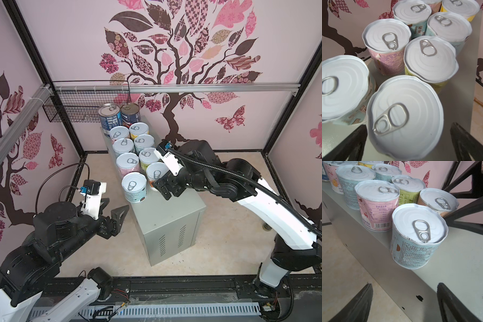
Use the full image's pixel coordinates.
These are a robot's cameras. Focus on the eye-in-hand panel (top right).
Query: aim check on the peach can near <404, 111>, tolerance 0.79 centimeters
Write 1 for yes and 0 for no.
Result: 0
